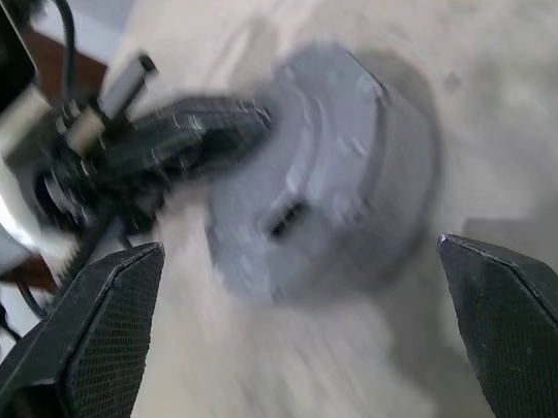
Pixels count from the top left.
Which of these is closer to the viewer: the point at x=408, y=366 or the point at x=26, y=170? The point at x=408, y=366
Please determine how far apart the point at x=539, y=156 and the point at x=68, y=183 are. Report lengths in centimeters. 15.8 cm
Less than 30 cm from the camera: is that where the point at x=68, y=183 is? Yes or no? Yes
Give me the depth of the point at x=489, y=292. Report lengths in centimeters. 8.0 cm
